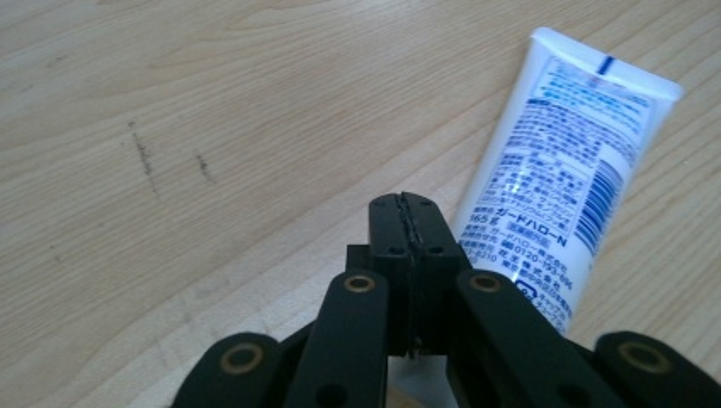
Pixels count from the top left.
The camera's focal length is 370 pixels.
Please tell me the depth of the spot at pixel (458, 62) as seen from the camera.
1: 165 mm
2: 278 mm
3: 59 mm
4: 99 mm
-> 1
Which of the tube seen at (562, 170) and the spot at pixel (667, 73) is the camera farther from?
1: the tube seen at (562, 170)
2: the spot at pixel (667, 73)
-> 2
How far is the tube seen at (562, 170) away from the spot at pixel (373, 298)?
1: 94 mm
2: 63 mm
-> 1
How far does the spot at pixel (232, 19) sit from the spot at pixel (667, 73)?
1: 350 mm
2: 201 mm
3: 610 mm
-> 2
